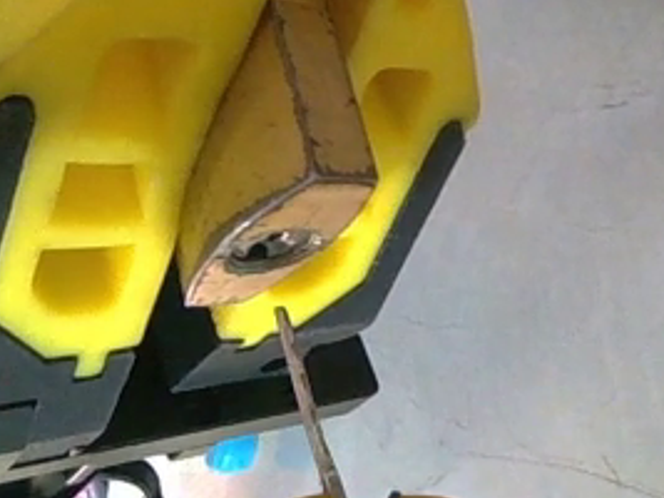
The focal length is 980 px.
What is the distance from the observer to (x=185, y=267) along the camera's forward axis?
0.105 meters

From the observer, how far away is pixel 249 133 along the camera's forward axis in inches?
3.67

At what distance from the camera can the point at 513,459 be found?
24.2cm

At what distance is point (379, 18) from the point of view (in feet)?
0.320

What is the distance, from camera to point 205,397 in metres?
0.139

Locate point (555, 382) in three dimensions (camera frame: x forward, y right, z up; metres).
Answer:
(0.228, 0.052, -0.031)

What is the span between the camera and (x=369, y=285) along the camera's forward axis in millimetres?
130

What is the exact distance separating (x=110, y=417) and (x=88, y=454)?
0.036ft

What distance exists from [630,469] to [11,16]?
0.163 meters

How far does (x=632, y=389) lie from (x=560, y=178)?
0.177 feet

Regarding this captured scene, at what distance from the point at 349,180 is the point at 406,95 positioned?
2.6cm

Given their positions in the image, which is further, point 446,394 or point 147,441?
point 446,394

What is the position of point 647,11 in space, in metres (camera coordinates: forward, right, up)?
(0.203, 0.067, 0.051)

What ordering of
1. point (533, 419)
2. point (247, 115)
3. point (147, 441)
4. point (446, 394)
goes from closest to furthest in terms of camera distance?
point (247, 115) → point (147, 441) → point (533, 419) → point (446, 394)

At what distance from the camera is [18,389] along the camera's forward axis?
10.9cm

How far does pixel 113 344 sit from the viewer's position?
0.112m

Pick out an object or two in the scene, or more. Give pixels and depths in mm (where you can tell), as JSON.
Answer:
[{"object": "key", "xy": [317, 439]}, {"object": "padlock", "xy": [279, 150], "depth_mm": 90}]
